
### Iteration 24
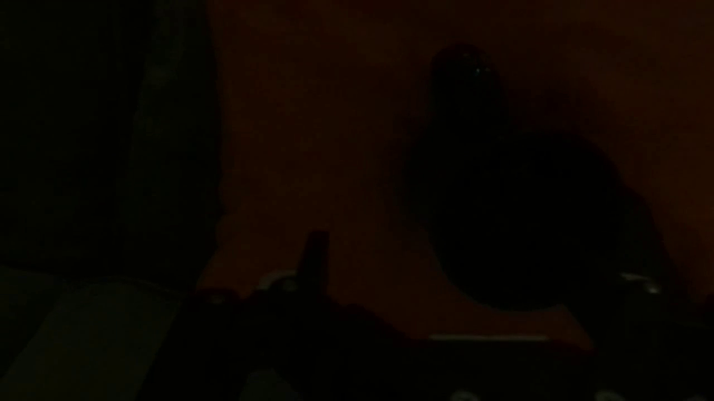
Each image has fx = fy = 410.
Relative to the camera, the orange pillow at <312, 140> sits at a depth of 0.248 m.
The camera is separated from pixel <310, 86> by 0.241 m.

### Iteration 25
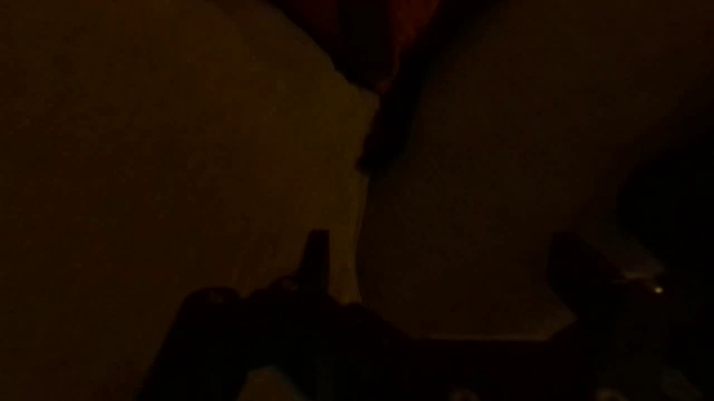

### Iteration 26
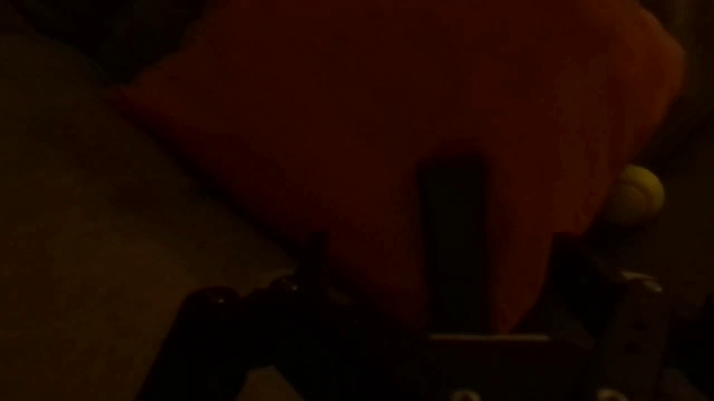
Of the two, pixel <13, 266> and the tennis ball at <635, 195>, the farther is the tennis ball at <635, 195>.
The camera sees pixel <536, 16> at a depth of 0.315 m.

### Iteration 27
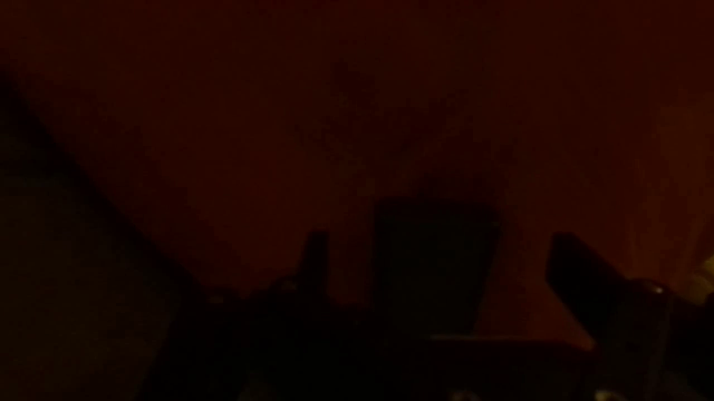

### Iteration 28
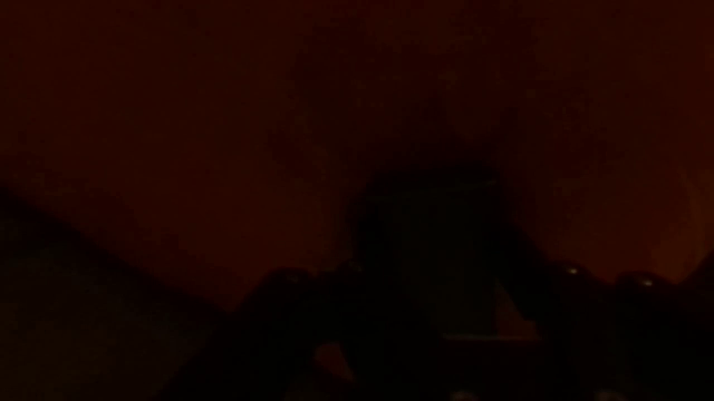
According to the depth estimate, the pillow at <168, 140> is 0.167 m from the camera.
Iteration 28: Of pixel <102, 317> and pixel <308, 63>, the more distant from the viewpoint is pixel <102, 317>.
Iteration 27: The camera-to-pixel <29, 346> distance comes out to 0.167 m.

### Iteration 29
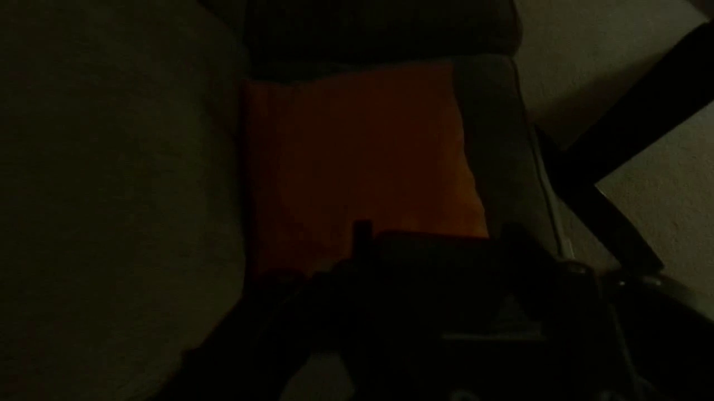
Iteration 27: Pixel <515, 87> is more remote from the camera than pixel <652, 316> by 0.083 m.
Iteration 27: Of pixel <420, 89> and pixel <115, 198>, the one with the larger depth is pixel <115, 198>.
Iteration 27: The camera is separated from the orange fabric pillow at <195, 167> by 0.200 m.
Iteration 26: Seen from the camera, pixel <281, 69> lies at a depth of 0.331 m.
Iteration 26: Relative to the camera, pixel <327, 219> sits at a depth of 0.345 m.
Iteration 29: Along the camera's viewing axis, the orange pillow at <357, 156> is 0.624 m out.
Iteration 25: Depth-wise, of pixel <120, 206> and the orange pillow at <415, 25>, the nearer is pixel <120, 206>.
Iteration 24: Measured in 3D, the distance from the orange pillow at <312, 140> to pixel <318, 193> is 0.034 m.
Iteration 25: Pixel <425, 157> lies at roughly 0.411 m from the camera.
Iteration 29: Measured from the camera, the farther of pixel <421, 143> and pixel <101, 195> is pixel <421, 143>.
